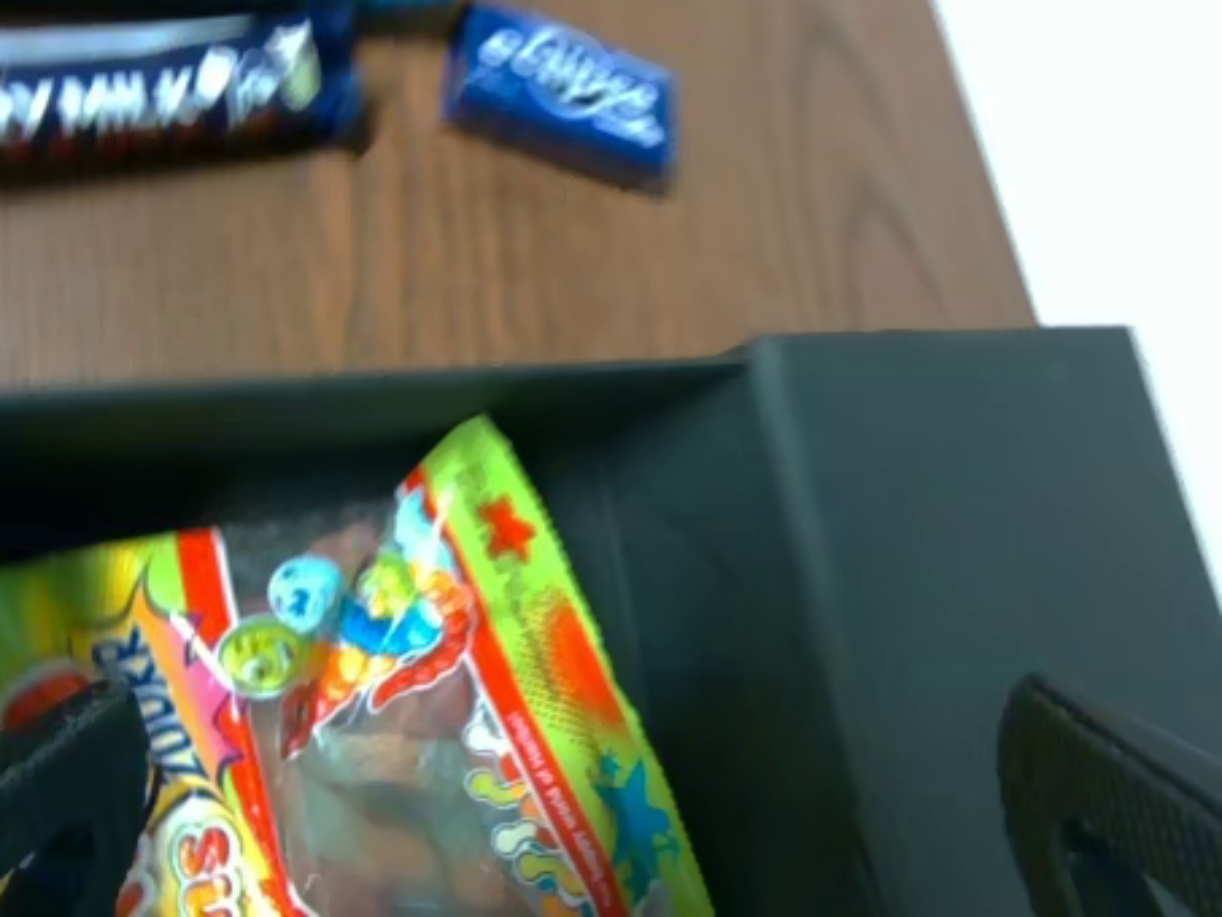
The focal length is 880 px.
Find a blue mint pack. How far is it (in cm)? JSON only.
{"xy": [551, 93], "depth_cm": 28.0}
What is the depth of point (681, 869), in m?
0.230
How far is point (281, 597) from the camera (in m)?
0.199
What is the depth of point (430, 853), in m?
0.207
